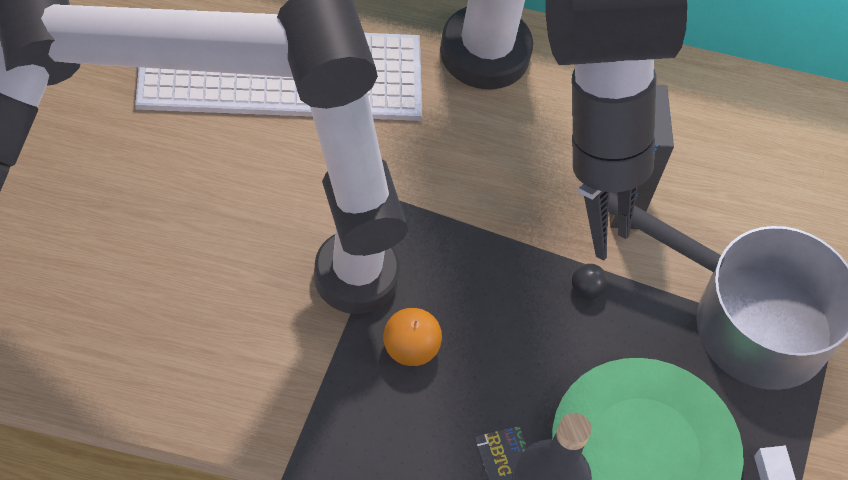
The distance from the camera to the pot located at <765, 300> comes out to 1.84 meters.
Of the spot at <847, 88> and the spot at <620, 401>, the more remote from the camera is the spot at <847, 88>.
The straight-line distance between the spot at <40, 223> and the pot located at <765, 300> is 0.87 meters.
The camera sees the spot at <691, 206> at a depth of 1.91 meters.
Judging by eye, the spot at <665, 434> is 1.74 meters from the camera.
